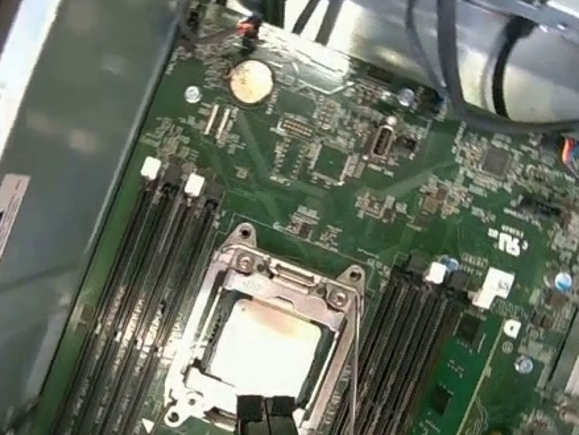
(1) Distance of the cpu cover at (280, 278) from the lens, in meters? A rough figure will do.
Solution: 0.24
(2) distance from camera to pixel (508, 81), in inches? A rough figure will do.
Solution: 11
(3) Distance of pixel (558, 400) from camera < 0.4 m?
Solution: Yes.
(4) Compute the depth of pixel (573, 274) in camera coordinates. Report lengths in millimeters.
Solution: 265
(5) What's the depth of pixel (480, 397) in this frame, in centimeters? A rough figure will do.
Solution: 26
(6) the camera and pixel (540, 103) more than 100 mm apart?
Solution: Yes.
